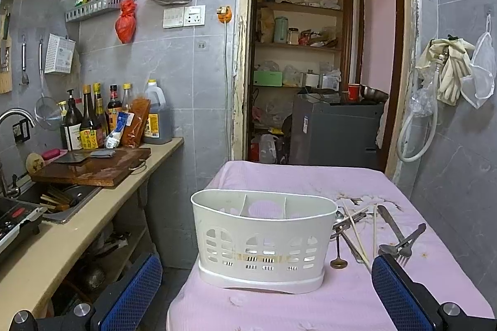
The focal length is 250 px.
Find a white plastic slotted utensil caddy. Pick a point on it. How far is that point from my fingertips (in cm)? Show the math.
Where the fingertips would meet: at (266, 249), depth ≈ 13.1 cm
White plastic slotted utensil caddy: at (263, 238), depth ≈ 30.2 cm
Ahead = object depth - fingertip depth = 30.2 - 13.1 = 17.1 cm
Right of the fingertips ≈ -0.4 cm
Down from the fingertips ≈ 3.1 cm
Total distance = √(ahead² + right² + down²) = √(17.1² + (-0.4)² + 3.1²) = 17.4 cm
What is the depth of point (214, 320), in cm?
27.8
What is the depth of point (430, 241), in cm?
44.2
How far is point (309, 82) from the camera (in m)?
2.04
